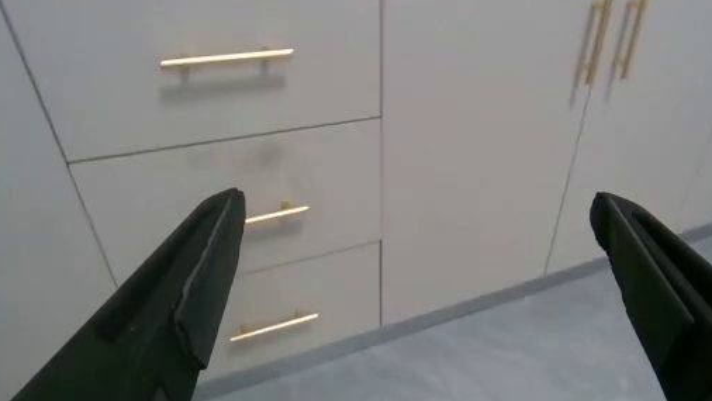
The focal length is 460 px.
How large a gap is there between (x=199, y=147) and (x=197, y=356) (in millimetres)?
582

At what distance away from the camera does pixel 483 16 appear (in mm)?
694

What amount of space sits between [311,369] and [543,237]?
58.8 centimetres

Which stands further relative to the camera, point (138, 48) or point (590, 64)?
point (590, 64)

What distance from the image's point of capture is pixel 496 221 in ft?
3.079

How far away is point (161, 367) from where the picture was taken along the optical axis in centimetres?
8.0

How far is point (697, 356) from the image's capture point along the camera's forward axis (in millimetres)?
77

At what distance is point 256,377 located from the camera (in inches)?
35.14

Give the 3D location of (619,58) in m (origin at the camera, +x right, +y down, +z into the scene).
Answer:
(0.490, -0.264, 0.829)

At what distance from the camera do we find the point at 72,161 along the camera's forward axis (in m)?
0.588

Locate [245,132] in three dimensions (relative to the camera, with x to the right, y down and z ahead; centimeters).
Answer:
(-15.1, -9.2, 65.0)

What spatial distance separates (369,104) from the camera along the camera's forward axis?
69.9 cm

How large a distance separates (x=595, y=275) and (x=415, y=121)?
702mm

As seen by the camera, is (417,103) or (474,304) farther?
(474,304)

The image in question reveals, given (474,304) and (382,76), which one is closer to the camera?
(382,76)

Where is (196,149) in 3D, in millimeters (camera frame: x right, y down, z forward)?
(-213, -67, 635)

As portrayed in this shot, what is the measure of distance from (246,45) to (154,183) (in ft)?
0.728

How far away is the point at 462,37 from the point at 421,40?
70 millimetres

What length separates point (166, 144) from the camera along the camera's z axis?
619 millimetres

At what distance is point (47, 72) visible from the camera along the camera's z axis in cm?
53.2

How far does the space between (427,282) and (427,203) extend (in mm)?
207
